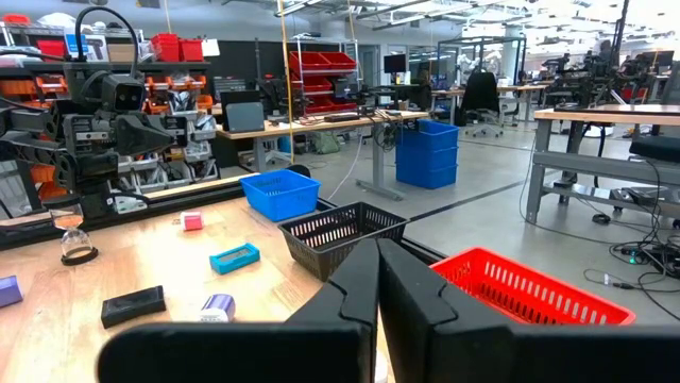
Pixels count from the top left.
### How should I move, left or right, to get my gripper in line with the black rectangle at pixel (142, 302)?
Left.

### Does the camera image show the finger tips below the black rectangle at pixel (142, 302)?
No.

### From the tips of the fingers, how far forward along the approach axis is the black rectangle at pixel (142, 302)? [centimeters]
21.9 centimeters.

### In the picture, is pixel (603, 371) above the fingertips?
No.

